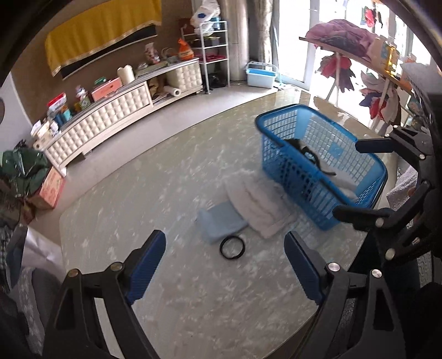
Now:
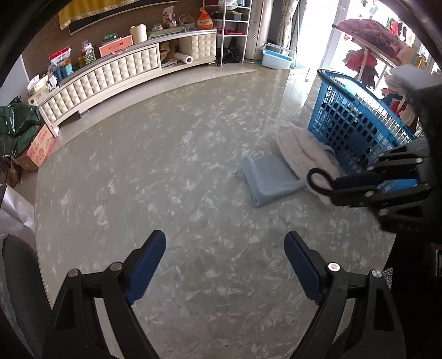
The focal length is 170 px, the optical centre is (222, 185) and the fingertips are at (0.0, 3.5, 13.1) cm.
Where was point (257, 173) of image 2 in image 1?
[209, 221]
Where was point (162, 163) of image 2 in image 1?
[147, 216]
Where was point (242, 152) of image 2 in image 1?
[201, 203]
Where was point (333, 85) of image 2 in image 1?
[266, 135]
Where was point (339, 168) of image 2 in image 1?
[287, 200]
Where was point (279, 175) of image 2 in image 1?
[228, 219]
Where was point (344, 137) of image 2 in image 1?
[286, 175]
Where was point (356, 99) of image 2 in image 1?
[285, 145]
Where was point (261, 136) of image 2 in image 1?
[219, 185]
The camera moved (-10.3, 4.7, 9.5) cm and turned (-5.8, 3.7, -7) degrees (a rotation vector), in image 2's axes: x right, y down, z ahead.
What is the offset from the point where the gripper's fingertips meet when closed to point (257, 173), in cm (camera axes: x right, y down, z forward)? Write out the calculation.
Match in image 1: (209, 221)
Lens distortion: small
With the camera's turn undone = (209, 221) rotated by (5.8, -3.7, 7) degrees = (195, 201)
Parallax in x = 195 - 257 = -62 px
Pixels from centre = 195 - 222 = -27 px
Depth = (focal length · move right - pixels from centre · move ahead) / parallax = (170 · (-10.3) - (-27) · 9.5) / (-62) = (-1751 - (-256.5)) / (-62) = -1494.5 / (-62) = 24.1 cm
Right of the camera = (x - centre x) · depth / focal length = (257 - 222) · 24.1 / 170 = 5.0 cm
Down from the camera = (y - centre y) · depth / focal length = (173 - 185) · 24.1 / 170 = -1.7 cm
Offset = (right, down, depth) - fingertips = (5.0, -1.7, 24.1) - (0.0, 3.5, 13.1) = (5.0, -5.2, 11.0) cm
Would the fingertips close on that exact spot? no
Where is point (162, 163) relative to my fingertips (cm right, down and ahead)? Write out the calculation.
Match in image 1: (147, 216)
Lens distortion: too large to triangulate
Estimated depth ≈ 25.2 cm
Right of the camera ≈ -9.4 cm
Down from the camera ≈ -3.3 cm
Offset = (right, down, depth) - fingertips = (-9.4, -3.3, 25.2) - (0.0, 3.5, 13.1) = (-9.4, -6.8, 12.1) cm
Would the fingertips close on that exact spot? no
